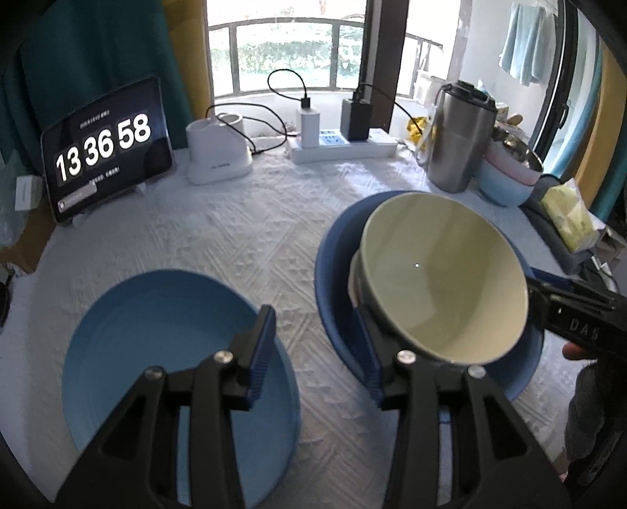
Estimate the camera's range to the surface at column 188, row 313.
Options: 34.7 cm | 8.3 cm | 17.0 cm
17.0 cm

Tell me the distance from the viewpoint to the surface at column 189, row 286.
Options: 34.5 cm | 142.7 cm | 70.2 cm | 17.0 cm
17.0 cm

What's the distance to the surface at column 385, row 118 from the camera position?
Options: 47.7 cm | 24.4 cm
47.7 cm

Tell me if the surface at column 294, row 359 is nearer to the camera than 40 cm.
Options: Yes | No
Yes

